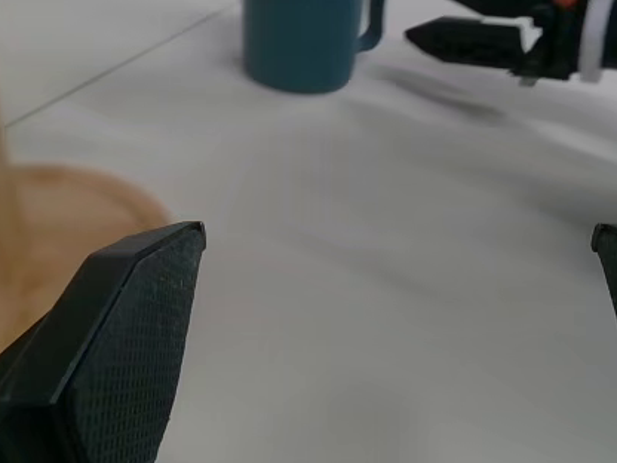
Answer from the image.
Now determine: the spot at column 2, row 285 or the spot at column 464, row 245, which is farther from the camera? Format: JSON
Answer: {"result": "spot at column 464, row 245"}
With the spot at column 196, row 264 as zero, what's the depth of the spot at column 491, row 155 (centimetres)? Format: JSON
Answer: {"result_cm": 23.5}
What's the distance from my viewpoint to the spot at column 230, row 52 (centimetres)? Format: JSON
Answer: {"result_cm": 41.8}
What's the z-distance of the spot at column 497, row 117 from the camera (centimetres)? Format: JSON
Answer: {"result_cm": 37.8}
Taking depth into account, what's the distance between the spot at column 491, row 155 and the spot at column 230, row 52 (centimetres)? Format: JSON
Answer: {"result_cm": 20.0}
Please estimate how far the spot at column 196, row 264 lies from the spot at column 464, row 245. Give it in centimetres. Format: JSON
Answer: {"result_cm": 19.0}
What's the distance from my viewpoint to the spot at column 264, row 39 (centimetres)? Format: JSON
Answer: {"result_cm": 35.8}
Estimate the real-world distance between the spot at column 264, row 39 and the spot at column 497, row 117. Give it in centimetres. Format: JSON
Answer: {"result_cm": 15.9}
